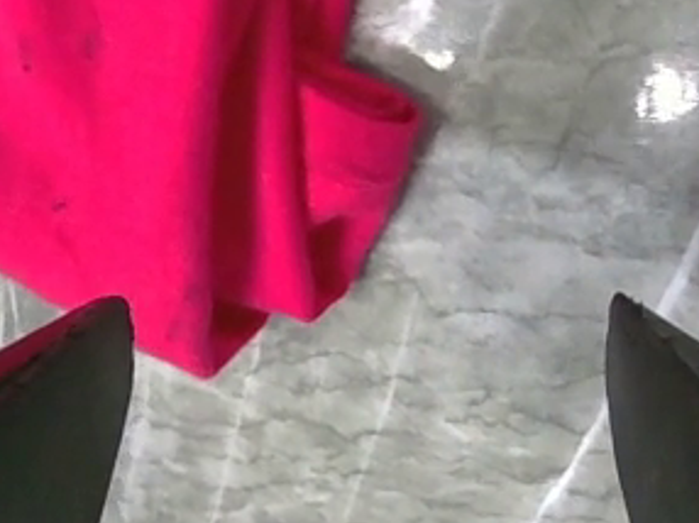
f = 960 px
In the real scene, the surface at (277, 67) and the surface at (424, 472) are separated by 10.1 cm, point to point.
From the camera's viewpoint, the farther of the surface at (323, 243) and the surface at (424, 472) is the surface at (424, 472).
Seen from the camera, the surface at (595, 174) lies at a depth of 15.9 cm.
